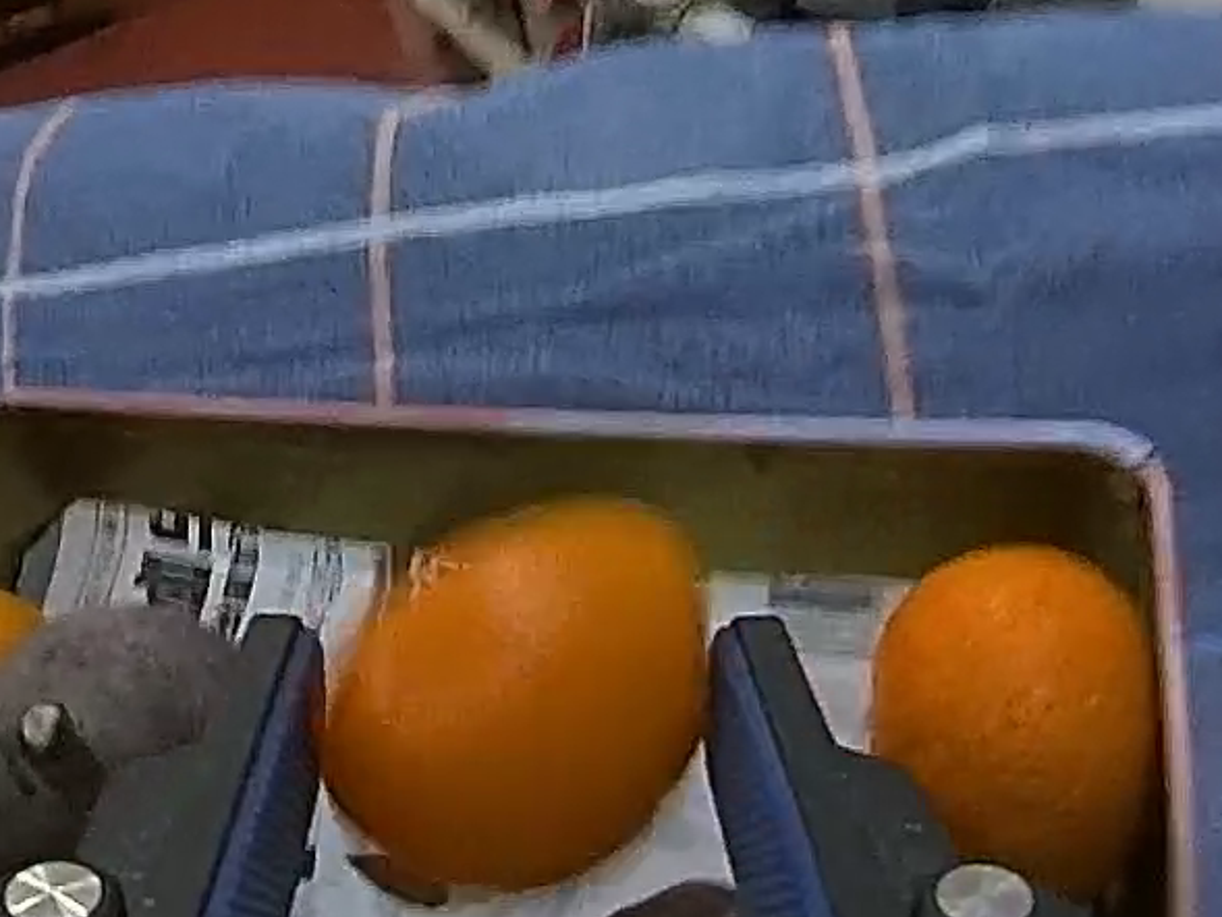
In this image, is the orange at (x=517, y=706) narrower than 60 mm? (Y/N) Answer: Y.
